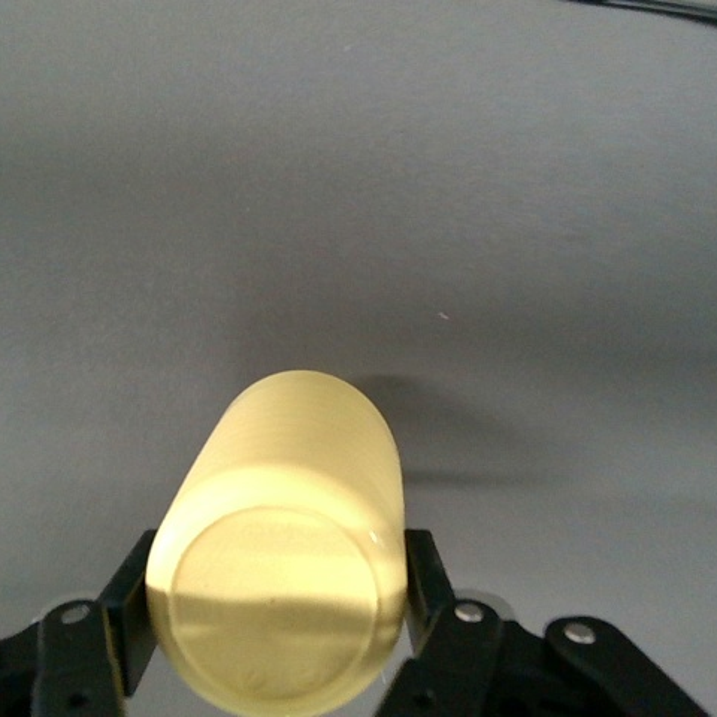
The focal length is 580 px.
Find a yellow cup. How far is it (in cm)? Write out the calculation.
Location: (277, 560)
Edges: (154, 543), (402, 543)
Size in the image = 402 - 154 = 248 px
Actual size: about 5.3 cm
Distance from the camera = focal length * actual size / size in the image = 580 * 5.3 / 248 = 12.4 cm
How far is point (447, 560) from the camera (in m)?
0.249
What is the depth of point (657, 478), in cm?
24.1
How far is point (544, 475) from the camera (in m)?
0.243
